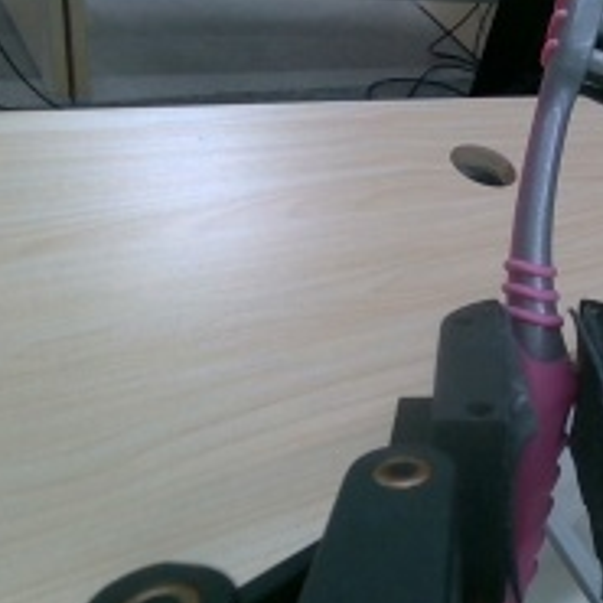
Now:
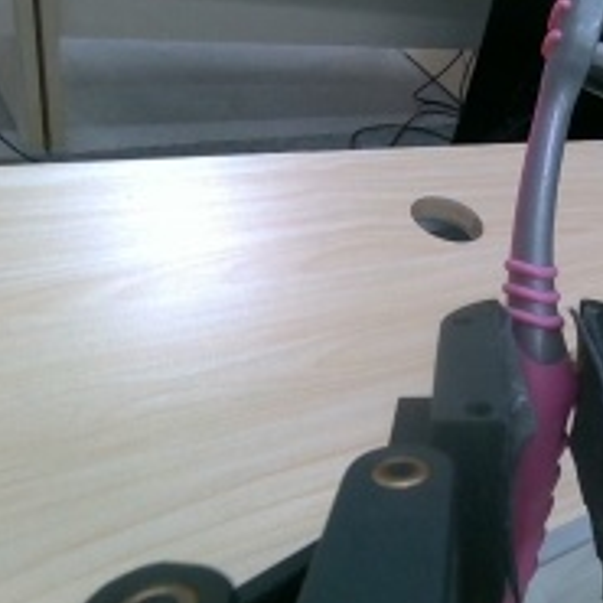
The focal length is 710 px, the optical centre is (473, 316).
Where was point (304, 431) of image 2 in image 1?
[367, 347]
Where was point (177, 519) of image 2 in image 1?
[266, 414]
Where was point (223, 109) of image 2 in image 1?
[241, 60]
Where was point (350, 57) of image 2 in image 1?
[365, 8]
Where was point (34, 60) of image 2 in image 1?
[59, 8]
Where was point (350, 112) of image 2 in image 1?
[366, 65]
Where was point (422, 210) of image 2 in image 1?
[459, 156]
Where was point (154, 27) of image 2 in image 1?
out of view
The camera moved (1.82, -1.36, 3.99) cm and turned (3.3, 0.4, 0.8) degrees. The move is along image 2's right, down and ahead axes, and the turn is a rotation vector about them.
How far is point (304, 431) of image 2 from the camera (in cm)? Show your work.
In image 1: (367, 347)
Lens distortion: small
With the camera's turn undone = (367, 347) rotated by (-3.3, -0.4, -0.8) degrees = (362, 390)
Disparity in x = 362 - 304 = 58 px
Pixels from centre = 362 - 473 = -111 px
Depth = (focal length * move right - pixels from centre * move ahead) / disparity = (710 * 1.82 - (-111) * 3.99) / 58 = (1292.2 - (-442.89)) / 58 = 1735.09 / 58 = 29.9 cm
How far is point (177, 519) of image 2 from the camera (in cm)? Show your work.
In image 1: (266, 414)
Lens distortion: small
With the camera's turn undone = (266, 414) rotated by (-3.3, -0.4, -0.8) degrees = (260, 459)
Disparity in x = 260 - 177 = 83 px
Pixels from centre = 260 - 473 = -213 px
Depth = (focal length * move right - pixels from centre * move ahead) / disparity = (710 * 1.82 - (-213) * 3.99) / 83 = (1292.2 - (-849.87)) / 83 = 2142.07 / 83 = 25.8 cm
